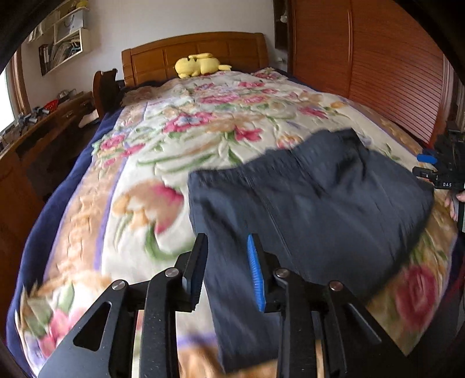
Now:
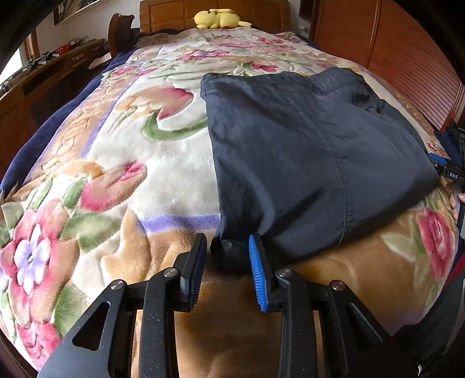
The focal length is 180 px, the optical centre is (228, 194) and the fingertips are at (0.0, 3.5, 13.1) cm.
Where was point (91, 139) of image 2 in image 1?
[99, 249]
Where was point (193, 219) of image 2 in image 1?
[204, 338]
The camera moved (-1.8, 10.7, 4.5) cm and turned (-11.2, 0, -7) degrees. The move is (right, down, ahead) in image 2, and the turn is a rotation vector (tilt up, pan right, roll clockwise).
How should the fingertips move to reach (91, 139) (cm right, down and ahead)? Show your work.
In image 1: (99, 249)
Lens distortion: too large to triangulate
Depth: about 21.6 cm
Right of the camera: about -22.0 cm
Down from the camera: about -8.9 cm
Offset = (right, down, depth) - fingertips = (-22.0, -8.9, 21.6) - (0.0, 3.5, 13.1) = (-22.0, -12.4, 8.5) cm
If I closed now, would that point be between the fingertips? no
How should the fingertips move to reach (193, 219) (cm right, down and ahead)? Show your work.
In image 1: (204, 338)
Lens distortion: too large to triangulate
Depth: about 13.9 cm
Right of the camera = (x - centre x) * depth / focal length = (193 - 228) * 13.9 / 180 = -2.7 cm
Down from the camera = (y - centre y) * depth / focal length = (219 - 194) * 13.9 / 180 = 1.9 cm
Offset = (right, down, depth) - fingertips = (-2.7, 1.9, 13.9) - (0.0, 3.5, 13.1) = (-2.7, -1.6, 0.8) cm
If I closed now, would that point be between the fingertips? maybe
